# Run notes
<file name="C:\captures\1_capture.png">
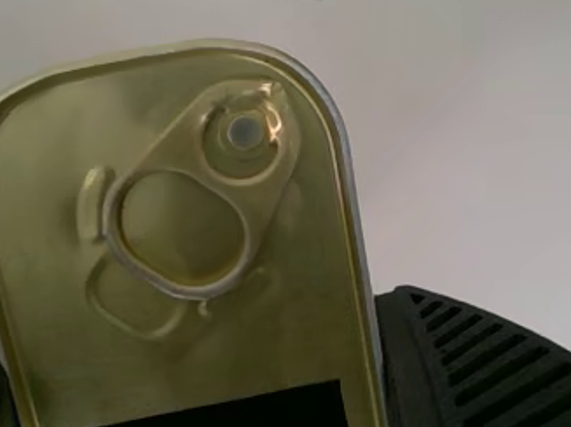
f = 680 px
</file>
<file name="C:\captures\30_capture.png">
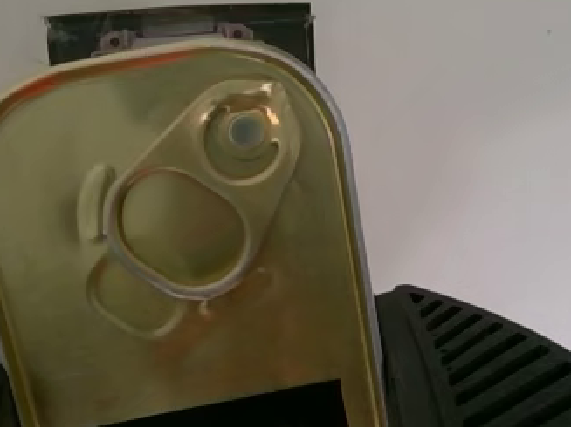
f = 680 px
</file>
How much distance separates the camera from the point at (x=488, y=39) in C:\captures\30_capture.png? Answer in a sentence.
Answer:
It's about 0.195 m away.
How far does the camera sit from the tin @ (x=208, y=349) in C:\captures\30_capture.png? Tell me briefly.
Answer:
Looks like 0.101 m.
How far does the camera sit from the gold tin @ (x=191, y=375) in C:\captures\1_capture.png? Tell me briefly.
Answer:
Maybe 0.101 m.
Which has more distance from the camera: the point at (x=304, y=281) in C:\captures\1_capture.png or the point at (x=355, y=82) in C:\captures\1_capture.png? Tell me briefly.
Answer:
Looks like the point at (x=355, y=82) in C:\captures\1_capture.png.
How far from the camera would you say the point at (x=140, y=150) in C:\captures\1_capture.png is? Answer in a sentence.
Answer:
That's 0.098 m.
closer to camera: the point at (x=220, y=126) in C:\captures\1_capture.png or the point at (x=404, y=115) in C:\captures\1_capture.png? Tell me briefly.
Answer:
the point at (x=220, y=126) in C:\captures\1_capture.png
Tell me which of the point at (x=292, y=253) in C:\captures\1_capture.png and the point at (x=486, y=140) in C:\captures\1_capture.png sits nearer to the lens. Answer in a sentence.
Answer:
The point at (x=292, y=253) in C:\captures\1_capture.png is in front.
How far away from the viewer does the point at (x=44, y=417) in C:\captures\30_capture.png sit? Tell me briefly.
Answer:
0.099 m from the camera.
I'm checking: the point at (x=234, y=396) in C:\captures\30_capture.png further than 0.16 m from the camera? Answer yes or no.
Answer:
no
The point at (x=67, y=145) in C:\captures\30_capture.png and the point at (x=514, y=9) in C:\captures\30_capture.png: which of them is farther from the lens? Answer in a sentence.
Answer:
The point at (x=514, y=9) in C:\captures\30_capture.png is the more distant one.
